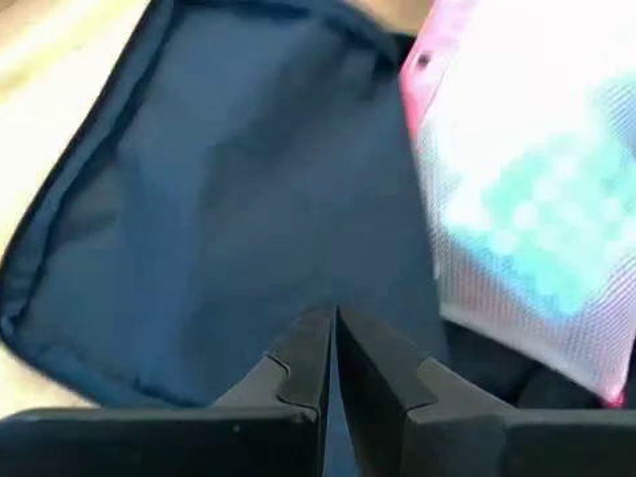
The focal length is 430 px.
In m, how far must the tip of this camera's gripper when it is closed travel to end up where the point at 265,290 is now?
0.13

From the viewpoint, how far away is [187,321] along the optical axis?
23.0 centimetres

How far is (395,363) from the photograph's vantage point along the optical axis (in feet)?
0.23

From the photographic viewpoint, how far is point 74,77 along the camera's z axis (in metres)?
0.26

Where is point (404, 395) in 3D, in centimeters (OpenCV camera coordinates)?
(1.2, 2.2, 6.2)

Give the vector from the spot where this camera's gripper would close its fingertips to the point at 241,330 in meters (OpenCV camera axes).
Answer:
(-0.046, 0.030, 0.122)

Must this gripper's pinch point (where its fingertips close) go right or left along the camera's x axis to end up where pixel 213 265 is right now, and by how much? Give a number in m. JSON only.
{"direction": "left", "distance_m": 0.062}

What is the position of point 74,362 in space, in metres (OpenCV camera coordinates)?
(-0.130, 0.066, 0.220)

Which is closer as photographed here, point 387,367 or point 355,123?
point 387,367

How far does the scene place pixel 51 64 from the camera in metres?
0.26

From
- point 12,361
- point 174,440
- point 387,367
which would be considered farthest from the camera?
point 12,361

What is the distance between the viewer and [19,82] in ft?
0.82

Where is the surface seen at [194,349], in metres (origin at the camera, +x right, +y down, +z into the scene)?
(-0.067, 0.060, 0.227)

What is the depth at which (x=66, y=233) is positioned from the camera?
9.31 inches

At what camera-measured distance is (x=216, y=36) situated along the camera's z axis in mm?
271

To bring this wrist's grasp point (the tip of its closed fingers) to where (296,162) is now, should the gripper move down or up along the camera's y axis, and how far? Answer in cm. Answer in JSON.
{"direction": "up", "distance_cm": 6.6}

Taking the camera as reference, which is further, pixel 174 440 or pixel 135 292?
pixel 135 292

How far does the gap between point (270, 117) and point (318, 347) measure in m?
0.21

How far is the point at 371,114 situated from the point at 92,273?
19.1 centimetres

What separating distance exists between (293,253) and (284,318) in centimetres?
3.7

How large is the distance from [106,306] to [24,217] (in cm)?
6.6

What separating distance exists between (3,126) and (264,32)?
6.60 inches

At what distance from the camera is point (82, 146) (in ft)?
0.81

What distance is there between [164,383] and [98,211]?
106 mm

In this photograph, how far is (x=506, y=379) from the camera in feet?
0.88

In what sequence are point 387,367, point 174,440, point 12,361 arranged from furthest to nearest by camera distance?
1. point 12,361
2. point 387,367
3. point 174,440

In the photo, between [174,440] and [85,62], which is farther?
[85,62]
